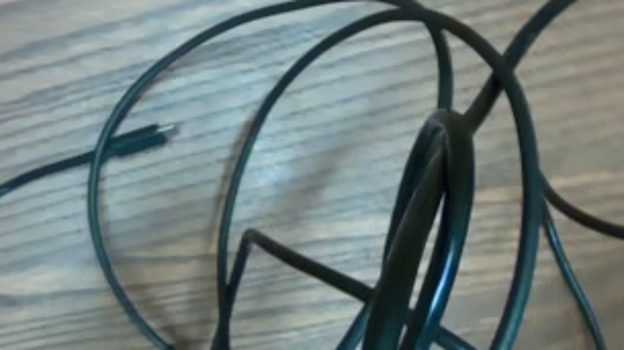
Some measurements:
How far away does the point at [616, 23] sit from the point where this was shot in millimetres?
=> 361
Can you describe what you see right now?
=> I see dark cables looped and tangled over a greyish surface with a wood-grain pattern, with one cable's connector end lying on the left.
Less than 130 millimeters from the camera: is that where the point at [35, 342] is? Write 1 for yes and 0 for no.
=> 0
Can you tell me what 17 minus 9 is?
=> 8
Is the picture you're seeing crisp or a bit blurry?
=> A bit blurry
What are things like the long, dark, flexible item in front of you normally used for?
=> Carrying power or data
